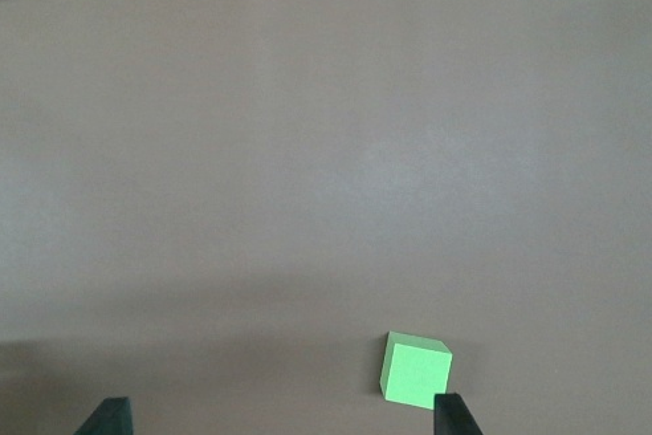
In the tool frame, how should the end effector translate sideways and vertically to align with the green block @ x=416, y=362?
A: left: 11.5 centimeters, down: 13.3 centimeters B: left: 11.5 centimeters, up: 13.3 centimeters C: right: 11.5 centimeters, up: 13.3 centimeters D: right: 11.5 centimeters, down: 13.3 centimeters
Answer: D
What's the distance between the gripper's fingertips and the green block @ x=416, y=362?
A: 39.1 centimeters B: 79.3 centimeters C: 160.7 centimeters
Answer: A
